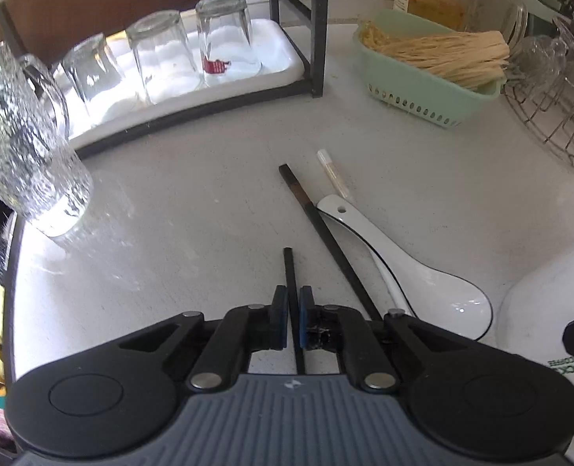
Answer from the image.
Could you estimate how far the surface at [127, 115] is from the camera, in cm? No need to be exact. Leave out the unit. 23
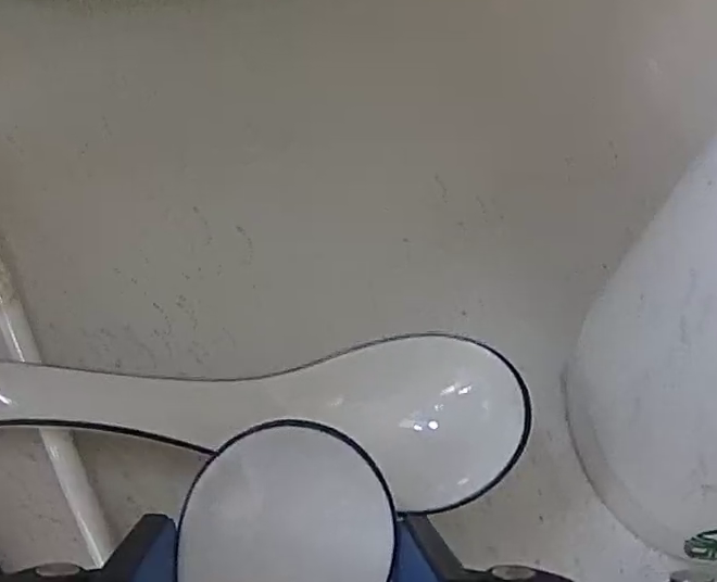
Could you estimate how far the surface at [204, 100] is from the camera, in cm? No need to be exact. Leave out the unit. 25
